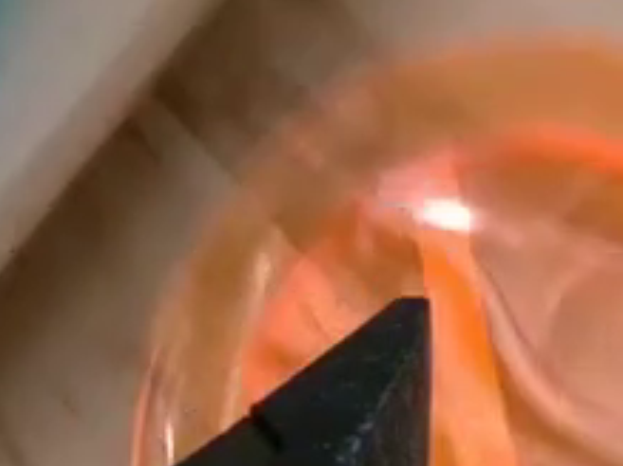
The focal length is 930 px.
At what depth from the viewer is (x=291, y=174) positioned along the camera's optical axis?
0.237 meters

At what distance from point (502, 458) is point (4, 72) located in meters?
0.145

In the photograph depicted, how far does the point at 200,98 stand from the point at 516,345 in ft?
0.394

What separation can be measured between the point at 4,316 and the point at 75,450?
5.1 centimetres

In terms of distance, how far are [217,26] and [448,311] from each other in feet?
0.382

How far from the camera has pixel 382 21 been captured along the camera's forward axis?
23.7cm

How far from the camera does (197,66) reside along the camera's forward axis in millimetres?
269

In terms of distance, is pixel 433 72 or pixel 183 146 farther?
pixel 183 146

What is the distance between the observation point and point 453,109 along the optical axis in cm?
21.6

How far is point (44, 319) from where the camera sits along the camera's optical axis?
271mm

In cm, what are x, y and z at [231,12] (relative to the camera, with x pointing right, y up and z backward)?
(-2.1, 6.3, -26.8)

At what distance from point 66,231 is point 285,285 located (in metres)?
0.080

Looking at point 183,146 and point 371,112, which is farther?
point 183,146

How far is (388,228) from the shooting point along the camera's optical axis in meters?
0.216

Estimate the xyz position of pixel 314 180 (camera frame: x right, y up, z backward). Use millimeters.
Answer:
(2, 13, -233)

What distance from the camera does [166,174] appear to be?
0.262m

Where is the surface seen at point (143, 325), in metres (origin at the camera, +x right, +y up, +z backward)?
(-0.041, -0.023, -0.250)

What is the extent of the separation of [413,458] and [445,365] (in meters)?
0.107

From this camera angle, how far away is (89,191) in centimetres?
27.7

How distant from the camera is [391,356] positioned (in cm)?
8.8
